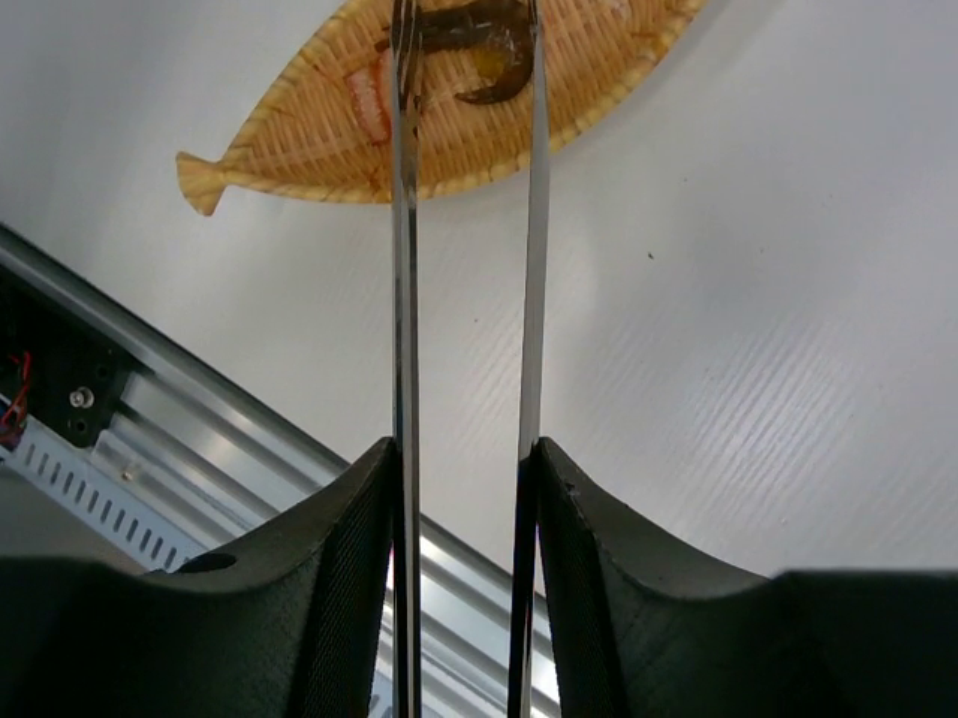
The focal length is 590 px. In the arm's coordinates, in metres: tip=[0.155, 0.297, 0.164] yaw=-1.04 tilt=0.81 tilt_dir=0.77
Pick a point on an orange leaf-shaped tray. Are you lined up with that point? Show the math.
Orange leaf-shaped tray: at (307, 142)
Going straight down, the gripper lands at: (540, 377)
Gap right in the picture ≈ -0.111 m
Gap up in the picture ≈ 0.114 m
Picture right, in the arm's axes = (cos(yaw), sin(yaw)) = (cos(-1.04), sin(-1.04)) = (0.506, -0.862)
Picture up, in the arm's axes = (-sin(yaw), cos(yaw)) = (0.862, 0.506)
Move = gap right * picture right + gap up * picture up = -0.111 * (0.506, -0.862) + 0.114 * (0.862, 0.506) = (0.042, 0.153) m
Target = tip + move = (0.155, 0.297) + (0.042, 0.153) = (0.197, 0.450) m
Distance to move = sqrt(0.042^2 + 0.153^2) = 0.159 m
Lined up (within 0.02 m)? 0.159 >= 0.02, so no
